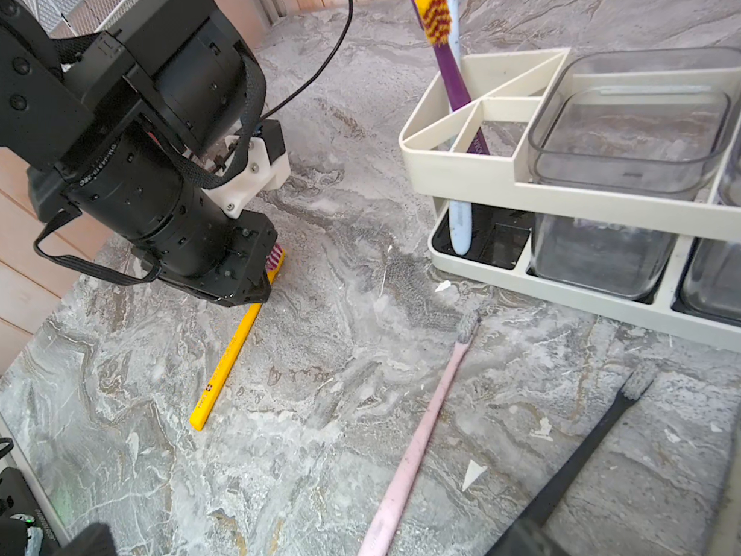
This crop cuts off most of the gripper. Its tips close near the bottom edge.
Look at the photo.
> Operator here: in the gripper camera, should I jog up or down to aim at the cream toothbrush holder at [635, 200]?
Up.
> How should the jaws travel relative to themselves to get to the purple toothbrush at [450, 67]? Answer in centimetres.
7.3 centimeters right, 10.3 centimeters up and 19.3 centimeters forward.
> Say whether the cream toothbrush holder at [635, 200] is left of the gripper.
Nope.
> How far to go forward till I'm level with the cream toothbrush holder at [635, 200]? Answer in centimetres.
Roughly 12.9 centimeters.
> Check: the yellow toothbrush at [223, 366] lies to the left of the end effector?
Yep.
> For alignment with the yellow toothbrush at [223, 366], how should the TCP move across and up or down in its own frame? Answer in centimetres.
8.5 centimeters left and 11.8 centimeters down.
